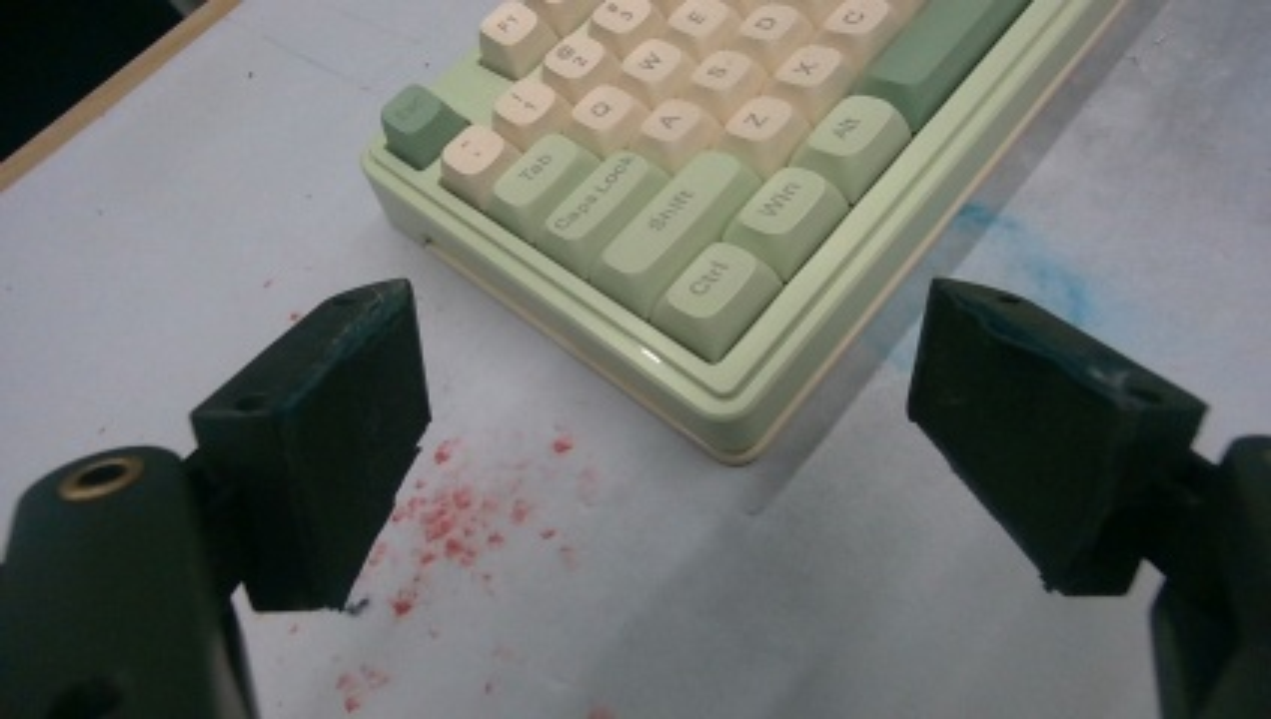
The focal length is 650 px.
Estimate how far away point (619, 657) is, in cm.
12.8
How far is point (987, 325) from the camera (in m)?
0.09
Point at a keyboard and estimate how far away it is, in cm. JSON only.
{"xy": [684, 169], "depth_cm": 14.7}
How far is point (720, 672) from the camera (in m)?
0.12
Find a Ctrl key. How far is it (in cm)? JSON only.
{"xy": [711, 304], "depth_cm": 12.7}
